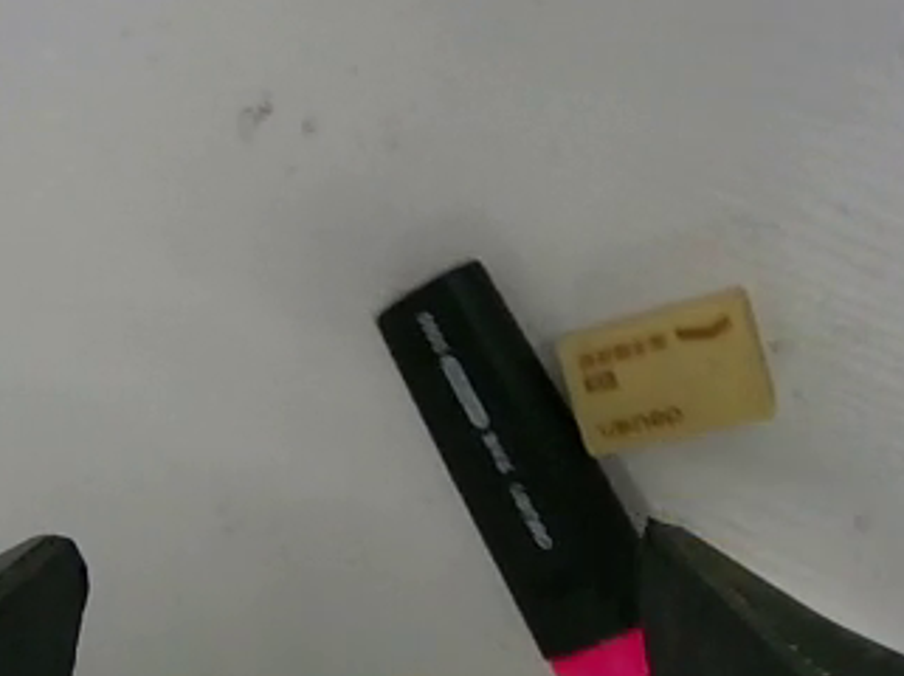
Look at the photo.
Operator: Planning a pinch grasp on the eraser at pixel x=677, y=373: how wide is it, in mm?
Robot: 22 mm.
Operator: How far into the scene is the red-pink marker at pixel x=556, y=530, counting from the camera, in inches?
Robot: 7.9 in.
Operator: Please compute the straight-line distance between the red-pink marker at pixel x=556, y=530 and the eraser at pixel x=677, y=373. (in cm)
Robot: 3.6 cm.
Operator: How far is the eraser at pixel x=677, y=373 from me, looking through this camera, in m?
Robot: 0.188 m.
